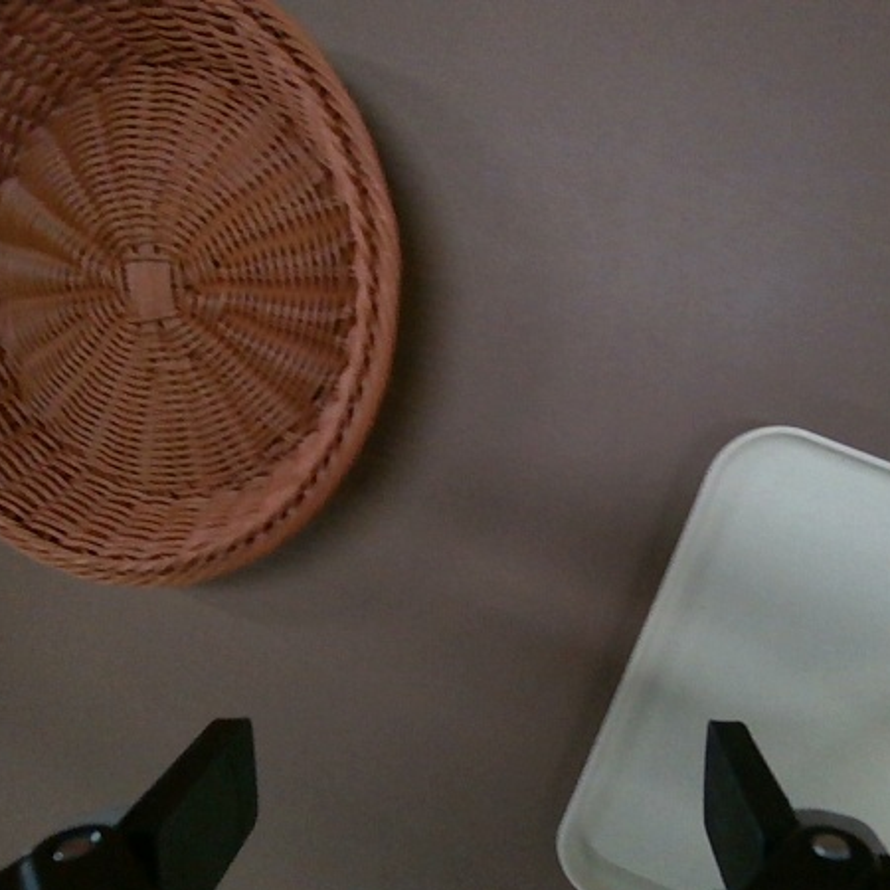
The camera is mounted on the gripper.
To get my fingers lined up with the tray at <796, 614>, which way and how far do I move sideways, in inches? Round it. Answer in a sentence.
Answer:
To line the gripper up with the tray at <796, 614>, it needs to move 5 inches to the right.
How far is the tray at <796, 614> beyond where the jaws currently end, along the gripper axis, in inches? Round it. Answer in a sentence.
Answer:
For the fingertips to be even with the tray at <796, 614>, the arm must advance 8 inches.
